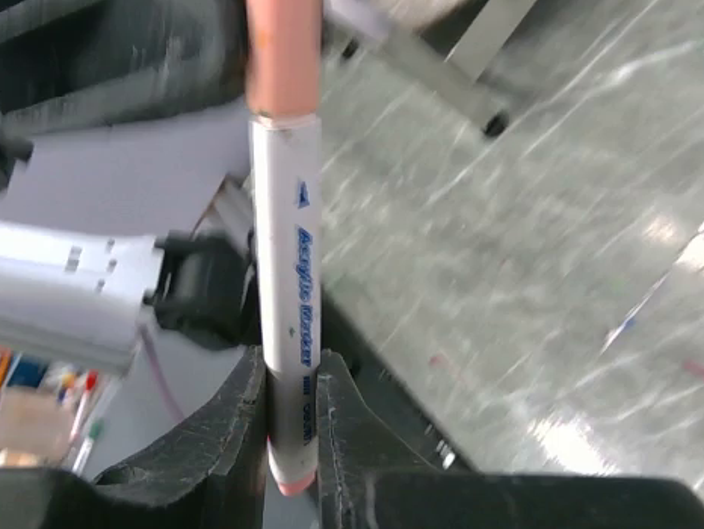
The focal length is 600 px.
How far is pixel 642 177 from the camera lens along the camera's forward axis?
1.231 feet

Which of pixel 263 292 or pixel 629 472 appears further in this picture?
pixel 629 472

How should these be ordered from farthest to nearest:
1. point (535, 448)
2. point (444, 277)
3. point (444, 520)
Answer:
point (444, 277)
point (535, 448)
point (444, 520)

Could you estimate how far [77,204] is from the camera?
28.07 inches

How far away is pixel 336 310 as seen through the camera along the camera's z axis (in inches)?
21.19

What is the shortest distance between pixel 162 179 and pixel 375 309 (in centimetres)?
38.6

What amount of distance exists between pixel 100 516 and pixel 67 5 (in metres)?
0.124

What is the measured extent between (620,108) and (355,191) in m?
0.248

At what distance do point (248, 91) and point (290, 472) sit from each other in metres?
0.087

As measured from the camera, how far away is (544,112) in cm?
44.7

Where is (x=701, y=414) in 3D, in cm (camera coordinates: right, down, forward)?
(17.7, 7.6, 30.5)

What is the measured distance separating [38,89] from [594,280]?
328 millimetres

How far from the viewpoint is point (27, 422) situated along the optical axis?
0.823 m

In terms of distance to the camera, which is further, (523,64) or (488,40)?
(523,64)

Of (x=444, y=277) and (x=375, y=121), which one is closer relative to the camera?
(x=444, y=277)

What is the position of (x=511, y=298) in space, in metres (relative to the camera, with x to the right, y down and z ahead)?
(0.108, 0.023, 0.411)

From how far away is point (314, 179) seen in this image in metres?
0.111

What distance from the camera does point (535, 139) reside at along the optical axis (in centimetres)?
44.5

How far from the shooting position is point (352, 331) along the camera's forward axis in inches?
20.20

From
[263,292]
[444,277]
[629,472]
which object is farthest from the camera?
[444,277]

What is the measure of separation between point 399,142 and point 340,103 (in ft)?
0.419

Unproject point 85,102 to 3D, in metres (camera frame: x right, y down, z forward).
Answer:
(-0.057, -0.035, 0.126)

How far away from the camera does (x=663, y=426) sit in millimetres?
315
